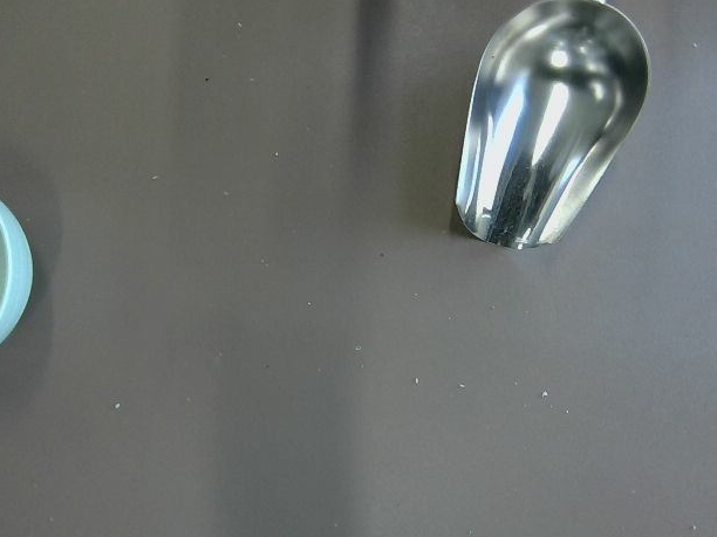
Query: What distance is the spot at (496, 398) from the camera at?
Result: 34.6 cm
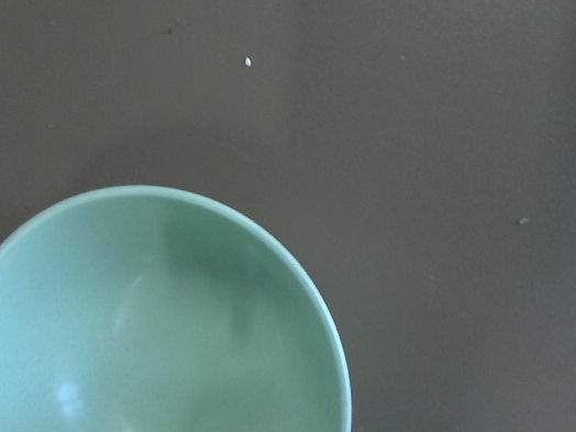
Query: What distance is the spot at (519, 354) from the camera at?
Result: 19.5 cm
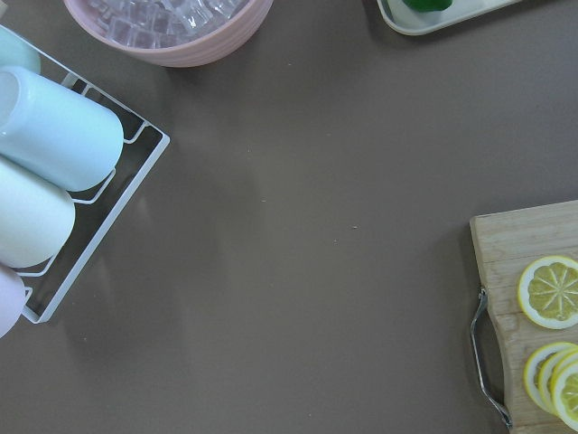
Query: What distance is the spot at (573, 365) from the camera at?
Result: 32.0 cm
